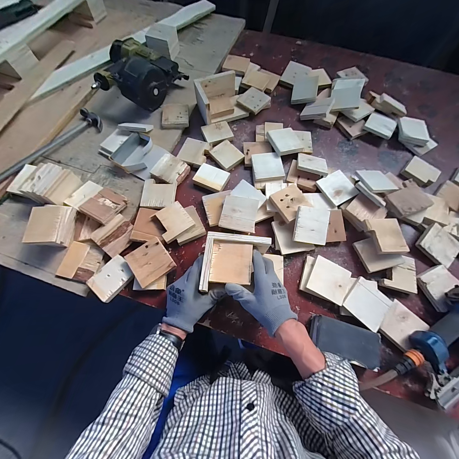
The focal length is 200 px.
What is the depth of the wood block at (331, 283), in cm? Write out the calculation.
Edge pixels: (311, 270), (348, 288)
True span ~ 10.1 cm
Span in pixels = sqrt((348 - 311)**2 + (288 - 270)**2) = 41 px
Depth = focal length * true span / span in pixels = 200 * 10.1 / 41 = 49.3 cm
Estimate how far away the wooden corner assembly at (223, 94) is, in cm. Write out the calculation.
Edge pixels: (215, 73), (228, 121)
True span ~ 16.4 cm
Span in pixels = sqrt((228 - 215)**2 + (121 - 73)**2) = 50 px
Depth = focal length * true span / span in pixels = 200 * 16.4 / 50 = 65.6 cm
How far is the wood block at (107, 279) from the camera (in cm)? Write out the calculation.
Edge pixels: (93, 293), (127, 262)
True span ~ 10.7 cm
Span in pixels = sqrt((127 - 93)**2 + (293 - 262)**2) = 46 px
Depth = focal length * true span / span in pixels = 200 * 10.7 / 46 = 46.5 cm
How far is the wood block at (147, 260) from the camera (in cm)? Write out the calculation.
Edge pixels: (132, 273), (167, 251)
True span ~ 9.8 cm
Span in pixels = sqrt((167 - 132)**2 + (273 - 251)**2) = 41 px
Depth = focal length * true span / span in pixels = 200 * 9.8 / 41 = 47.8 cm
